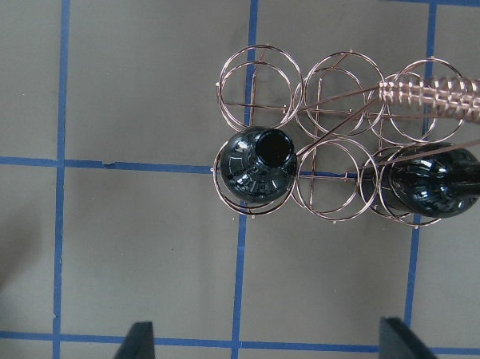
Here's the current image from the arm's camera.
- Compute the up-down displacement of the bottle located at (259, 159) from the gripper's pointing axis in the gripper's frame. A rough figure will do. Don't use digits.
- three inches up
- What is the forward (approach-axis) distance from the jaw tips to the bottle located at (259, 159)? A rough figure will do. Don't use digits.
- three inches
